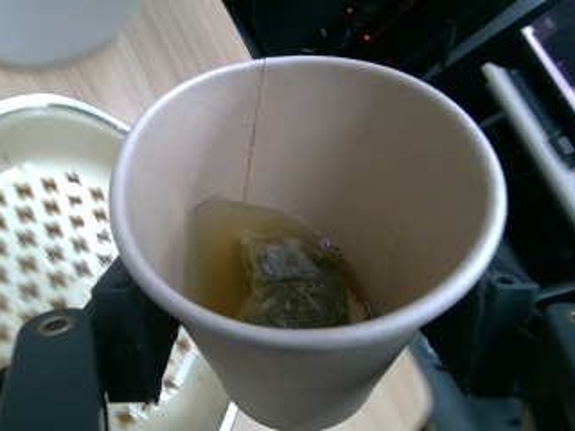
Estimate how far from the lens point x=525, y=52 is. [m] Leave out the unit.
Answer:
1.657
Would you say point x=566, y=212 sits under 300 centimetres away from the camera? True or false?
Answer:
true
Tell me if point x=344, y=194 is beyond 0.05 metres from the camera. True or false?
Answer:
true
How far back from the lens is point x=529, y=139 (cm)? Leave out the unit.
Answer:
133.8
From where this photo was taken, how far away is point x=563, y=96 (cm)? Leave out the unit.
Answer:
160.3
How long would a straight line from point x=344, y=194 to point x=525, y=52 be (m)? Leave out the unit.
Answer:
1.935
